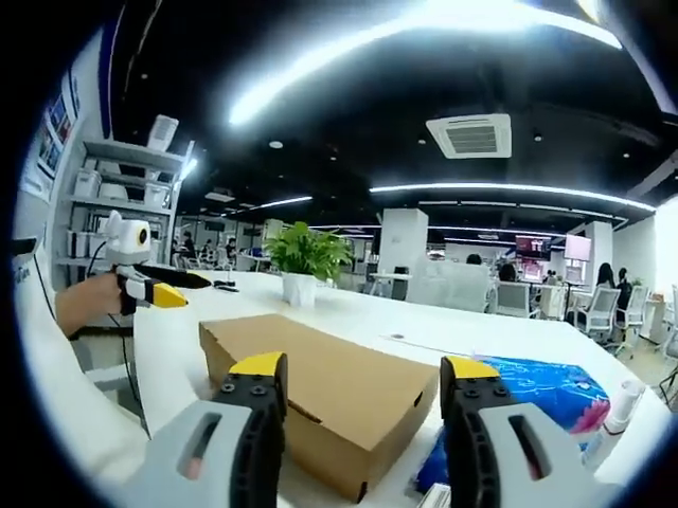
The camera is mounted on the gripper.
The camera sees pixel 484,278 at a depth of 1.056m.
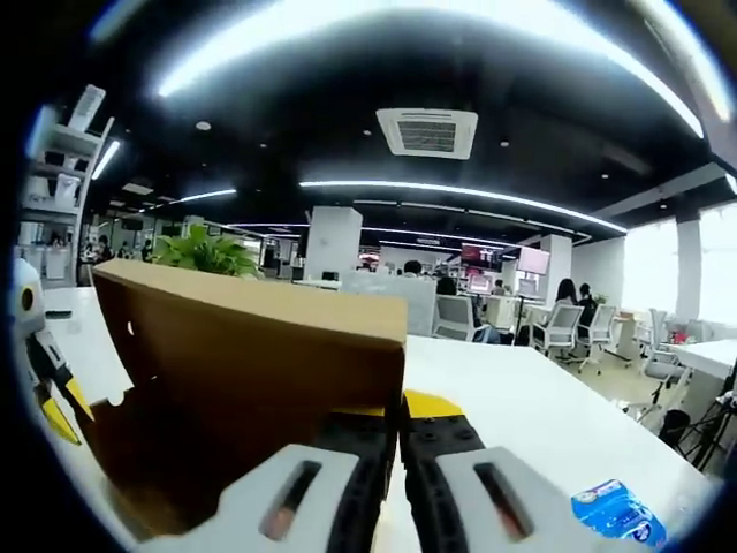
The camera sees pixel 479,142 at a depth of 2.354m.
